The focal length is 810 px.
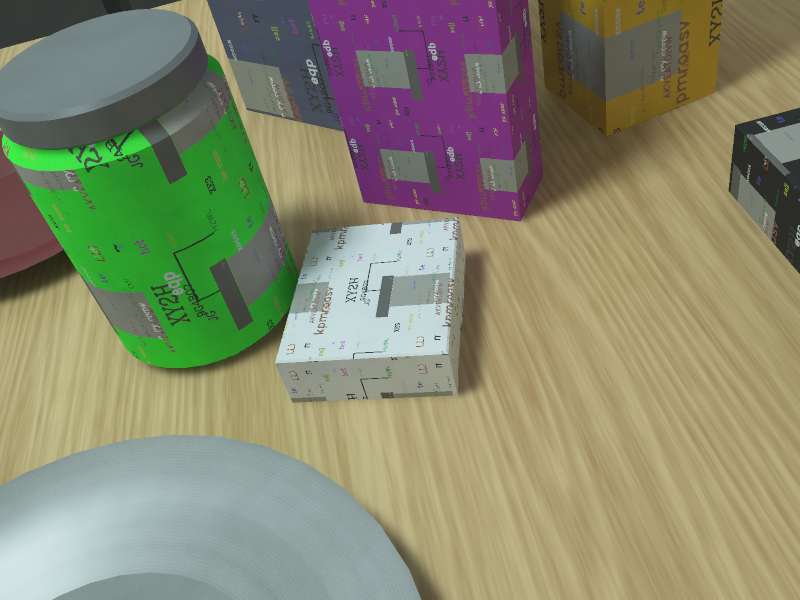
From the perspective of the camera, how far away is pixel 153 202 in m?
0.30

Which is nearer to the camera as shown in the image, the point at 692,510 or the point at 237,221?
the point at 692,510

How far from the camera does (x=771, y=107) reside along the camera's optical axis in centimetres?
42.2

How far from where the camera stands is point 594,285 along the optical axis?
353 millimetres

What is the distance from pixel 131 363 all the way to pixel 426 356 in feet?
0.49

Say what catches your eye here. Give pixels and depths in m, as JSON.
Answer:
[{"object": "jar", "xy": [149, 184], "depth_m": 0.294}]

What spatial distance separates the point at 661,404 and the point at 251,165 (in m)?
0.19

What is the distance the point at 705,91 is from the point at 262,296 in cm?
26.5

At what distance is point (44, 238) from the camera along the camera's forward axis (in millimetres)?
458

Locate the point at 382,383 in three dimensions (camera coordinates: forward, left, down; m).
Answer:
(0.322, 0.007, 0.033)

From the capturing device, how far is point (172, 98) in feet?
0.95

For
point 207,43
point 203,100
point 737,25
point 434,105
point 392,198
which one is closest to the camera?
point 203,100

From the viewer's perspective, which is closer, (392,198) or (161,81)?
(161,81)

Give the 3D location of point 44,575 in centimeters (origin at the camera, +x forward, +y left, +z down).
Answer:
(29.1, 12.8, 9.9)

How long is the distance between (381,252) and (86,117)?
134 mm

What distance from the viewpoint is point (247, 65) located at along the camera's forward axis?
49.8 centimetres

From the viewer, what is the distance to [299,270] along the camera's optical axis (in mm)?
400

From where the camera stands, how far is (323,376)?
32.3cm
